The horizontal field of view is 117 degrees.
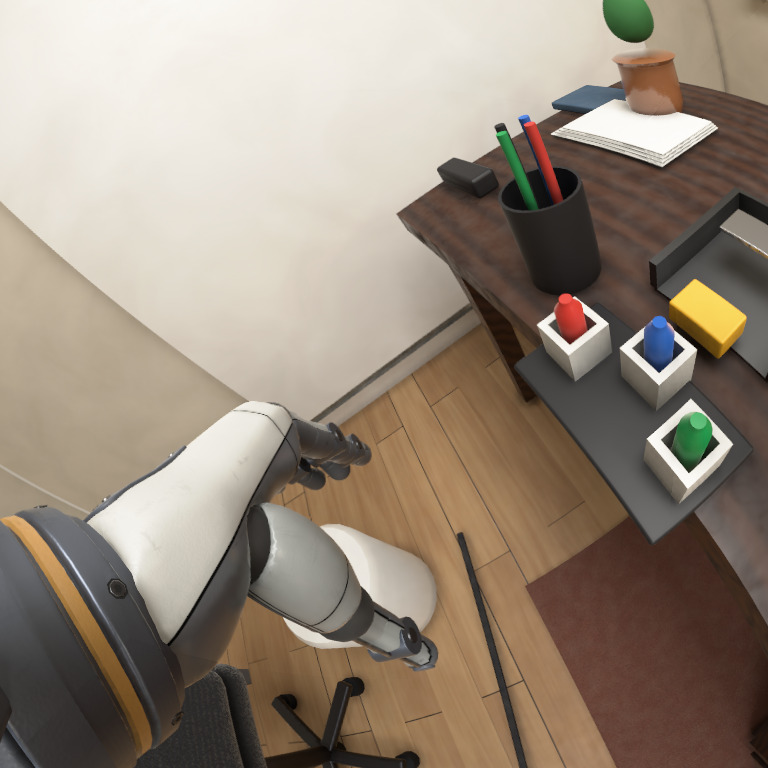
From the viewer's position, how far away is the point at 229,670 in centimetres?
57.3

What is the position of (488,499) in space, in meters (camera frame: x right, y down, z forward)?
(0.326, 0.361, 1.105)

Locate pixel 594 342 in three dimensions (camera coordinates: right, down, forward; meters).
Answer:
(0.198, -0.039, 0.315)

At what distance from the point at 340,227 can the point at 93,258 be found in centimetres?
75.1

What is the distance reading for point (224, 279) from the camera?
40.05 inches

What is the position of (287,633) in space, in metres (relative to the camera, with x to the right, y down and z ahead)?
(-0.371, 0.958, 1.189)

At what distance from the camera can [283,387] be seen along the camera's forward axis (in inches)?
52.94

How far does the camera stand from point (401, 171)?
0.969 m

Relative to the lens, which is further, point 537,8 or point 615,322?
point 537,8

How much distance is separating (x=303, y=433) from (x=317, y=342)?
114.6 cm

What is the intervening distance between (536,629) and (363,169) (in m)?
1.356

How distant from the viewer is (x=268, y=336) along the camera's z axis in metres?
1.191

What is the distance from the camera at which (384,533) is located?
1.236 m

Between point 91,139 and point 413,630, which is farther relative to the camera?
point 91,139

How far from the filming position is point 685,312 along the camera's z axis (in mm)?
270

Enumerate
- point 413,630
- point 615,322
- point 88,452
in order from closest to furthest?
point 413,630, point 615,322, point 88,452

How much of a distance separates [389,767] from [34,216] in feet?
6.106

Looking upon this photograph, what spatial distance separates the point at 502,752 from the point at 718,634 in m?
0.641

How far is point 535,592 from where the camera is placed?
86.4cm

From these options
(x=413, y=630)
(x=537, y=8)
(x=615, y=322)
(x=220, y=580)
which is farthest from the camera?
(x=537, y=8)

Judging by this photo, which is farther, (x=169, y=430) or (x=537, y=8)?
(x=169, y=430)

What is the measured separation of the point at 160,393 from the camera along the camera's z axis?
4.170ft

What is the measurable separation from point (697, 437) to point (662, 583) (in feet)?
2.779
